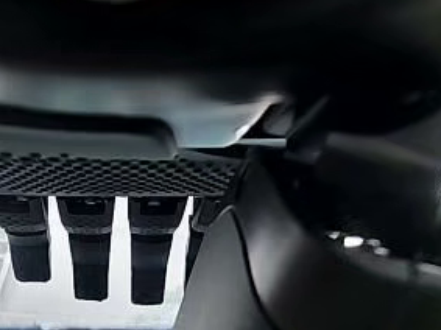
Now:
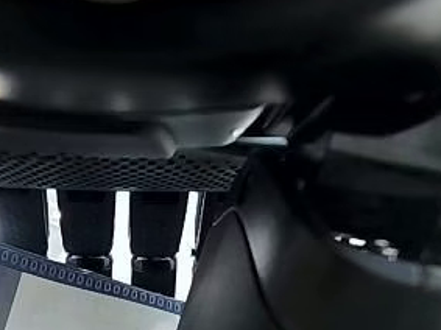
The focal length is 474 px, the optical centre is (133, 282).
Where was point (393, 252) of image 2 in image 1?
on the gripper
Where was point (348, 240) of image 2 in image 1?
on the gripper
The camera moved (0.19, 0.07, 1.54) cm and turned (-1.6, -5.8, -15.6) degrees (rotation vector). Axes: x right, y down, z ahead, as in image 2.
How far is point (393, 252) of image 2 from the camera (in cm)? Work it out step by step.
Match in image 1: it moves with the camera, so can't triangulate
Depth ≈ 5.4 cm
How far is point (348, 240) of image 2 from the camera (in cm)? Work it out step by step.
Match in image 1: it moves with the camera, so can't triangulate
Depth ≈ 5.3 cm
